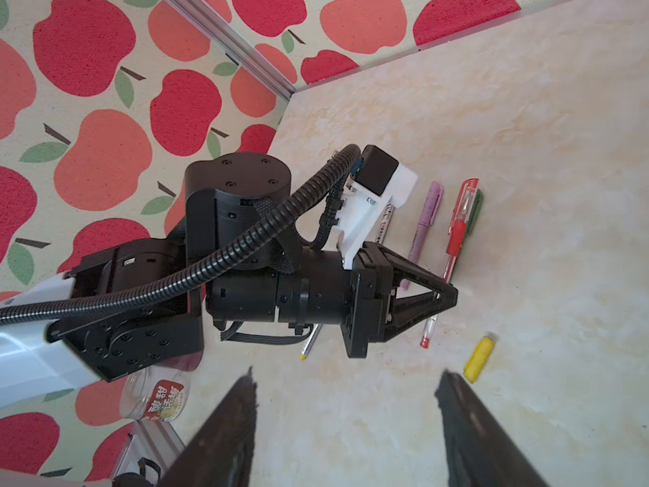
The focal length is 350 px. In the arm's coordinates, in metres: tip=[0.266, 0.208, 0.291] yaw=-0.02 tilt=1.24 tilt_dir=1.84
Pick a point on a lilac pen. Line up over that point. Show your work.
Lilac pen: at (436, 191)
Spot straight below the gripper: (577, 450)
Gap right in the picture ≈ -0.062 m
Gap up in the picture ≈ 0.260 m
Picture right, in the arm's axes = (cos(yaw), sin(yaw)) = (cos(-0.02), sin(-0.02)) = (1.000, -0.020)
Picture up, in the arm's axes = (-sin(yaw), cos(yaw)) = (0.020, 1.000)
Move = gap right × picture right + gap up × picture up = -0.062 × (1.000, -0.020) + 0.260 × (0.020, 1.000) = (-0.057, 0.261) m
New position = tip + move = (0.266, 0.208) + (-0.057, 0.261) = (0.209, 0.469) m
Length of the move = √((-0.057)² + 0.261²) = 0.267 m
Lined up already (within 0.02 m)? 0.267 ≥ 0.02, so no
